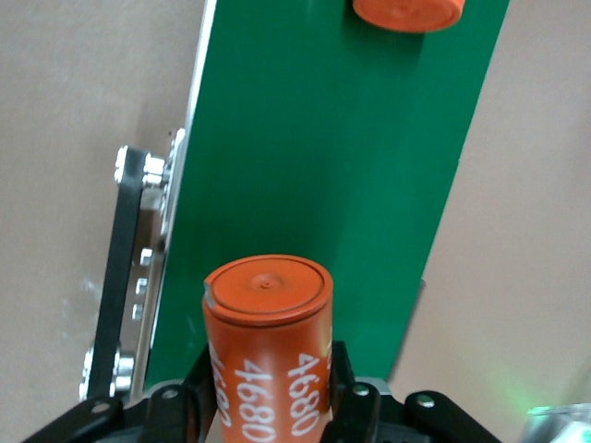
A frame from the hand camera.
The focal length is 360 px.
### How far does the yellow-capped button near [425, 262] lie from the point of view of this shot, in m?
Not visible.

